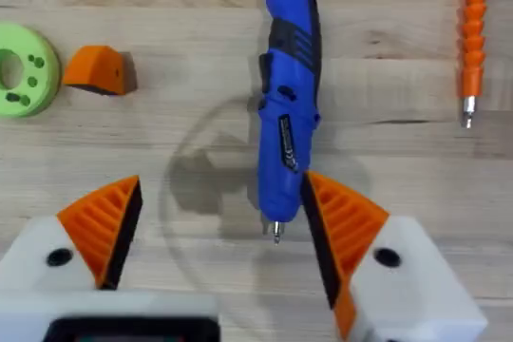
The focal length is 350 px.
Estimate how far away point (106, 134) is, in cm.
35.3
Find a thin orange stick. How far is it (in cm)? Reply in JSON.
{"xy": [472, 52], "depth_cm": 31.3}
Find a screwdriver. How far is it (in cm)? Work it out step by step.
Pixel: (287, 113)
Edge pixels: (259, 117), (317, 118)
Apparent size = √((317 - 259)² + (118 - 117)²) = 58 px
Actual size ≈ 5.1 cm
Depth = focal length × actual size / apparent size = 350 × 5.1 / 58 = 30.8 cm
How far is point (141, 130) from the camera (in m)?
0.350
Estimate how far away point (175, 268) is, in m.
0.363
